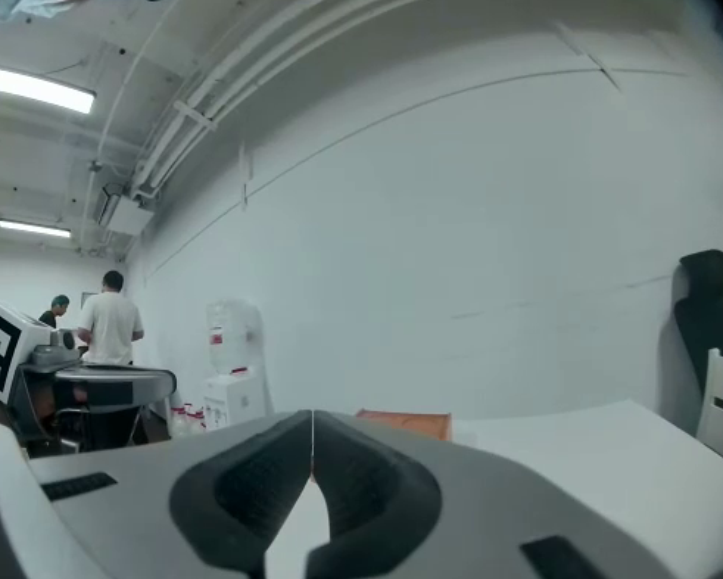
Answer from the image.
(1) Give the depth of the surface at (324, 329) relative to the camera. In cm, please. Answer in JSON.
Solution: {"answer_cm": 108.3}
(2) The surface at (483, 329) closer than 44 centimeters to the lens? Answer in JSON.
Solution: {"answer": false}
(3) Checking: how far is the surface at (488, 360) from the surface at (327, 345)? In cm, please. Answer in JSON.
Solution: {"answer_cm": 70.6}
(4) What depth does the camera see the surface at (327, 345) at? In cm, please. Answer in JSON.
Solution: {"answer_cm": 106.7}
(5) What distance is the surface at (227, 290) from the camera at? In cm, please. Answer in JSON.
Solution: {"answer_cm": 142.7}
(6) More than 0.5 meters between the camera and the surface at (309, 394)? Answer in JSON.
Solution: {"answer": true}
